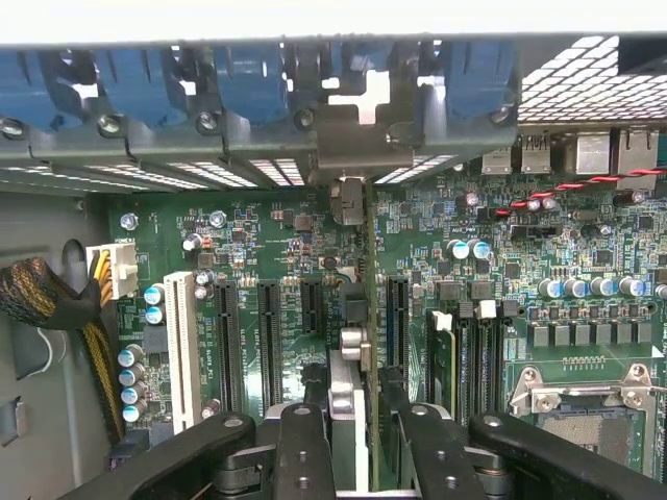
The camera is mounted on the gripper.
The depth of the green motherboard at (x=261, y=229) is 0.20 m.
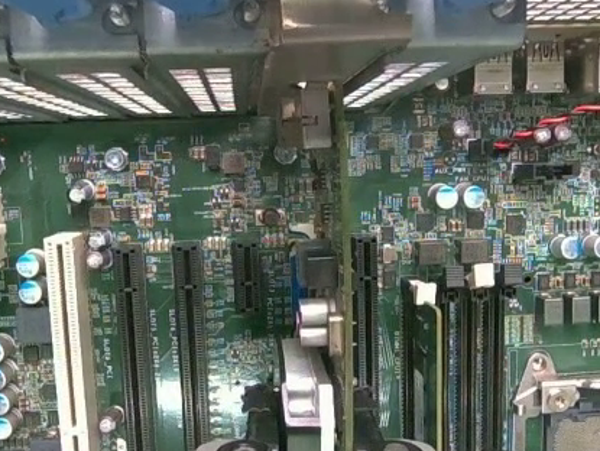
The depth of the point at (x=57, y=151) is 0.19 m.
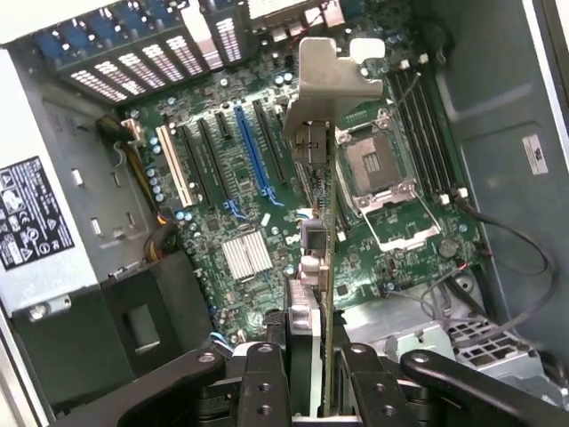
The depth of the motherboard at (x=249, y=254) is 0.37 m.
